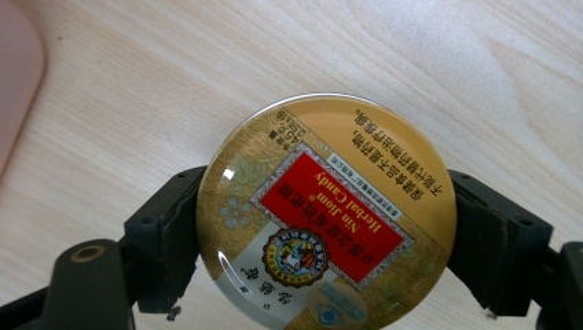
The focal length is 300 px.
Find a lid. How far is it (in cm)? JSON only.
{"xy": [326, 205], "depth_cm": 6.7}
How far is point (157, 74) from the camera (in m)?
0.117
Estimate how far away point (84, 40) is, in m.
0.115
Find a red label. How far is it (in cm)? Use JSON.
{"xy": [308, 200], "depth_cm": 6.7}
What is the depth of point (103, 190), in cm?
12.7
